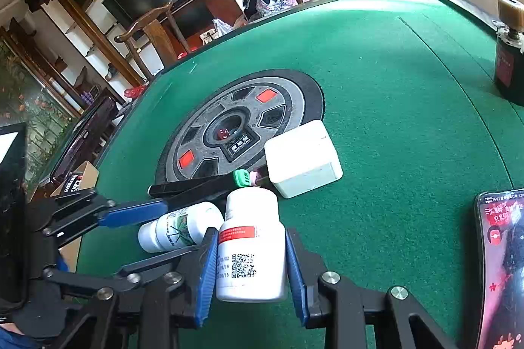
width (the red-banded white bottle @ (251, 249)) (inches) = 1.2
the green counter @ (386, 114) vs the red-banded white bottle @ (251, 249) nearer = red-banded white bottle
